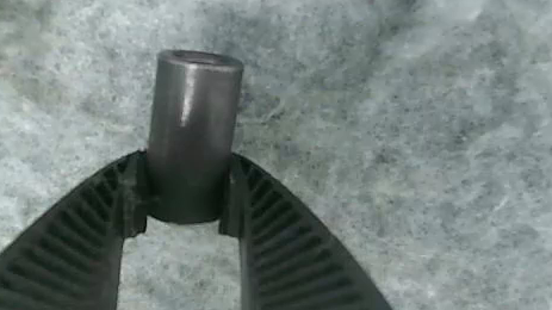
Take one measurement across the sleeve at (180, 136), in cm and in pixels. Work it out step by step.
Physical size ~ 1.8 cm
Endpoints: (149, 133), (231, 142)
Apparent size = sqrt((231 - 149)**2 + (142 - 133)**2) = 82 px
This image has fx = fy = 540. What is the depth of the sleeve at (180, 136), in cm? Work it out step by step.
Depth = focal length * physical size / apparent size = 540 * 1.8 / 82 = 11.9 cm
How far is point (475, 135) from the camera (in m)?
0.13
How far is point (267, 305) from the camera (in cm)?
8.6
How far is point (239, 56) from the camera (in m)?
0.13
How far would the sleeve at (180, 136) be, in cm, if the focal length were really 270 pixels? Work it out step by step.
Depth = focal length * physical size / apparent size = 270 * 1.8 / 82 = 5.9 cm
